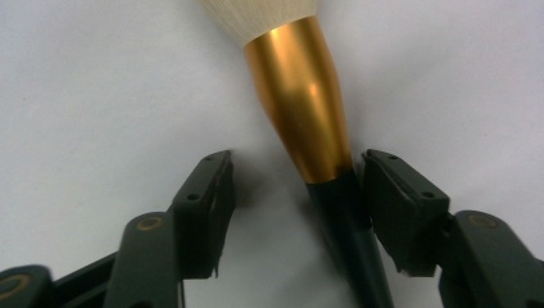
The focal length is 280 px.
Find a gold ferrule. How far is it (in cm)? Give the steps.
Position in the image: (288, 54)
Opposite edges: (278, 28), (329, 180)
Size in the image = √((329 - 278)² + (180 - 28)²) = 160 px
Real size ≈ 4.1 cm
Depth = focal length · real size / size in the image = 280 · 4.1 / 160 = 7.2 cm
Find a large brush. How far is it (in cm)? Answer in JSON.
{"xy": [272, 26], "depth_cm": 6.9}
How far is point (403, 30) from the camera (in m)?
0.10
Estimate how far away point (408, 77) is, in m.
0.10
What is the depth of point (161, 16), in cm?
9.6
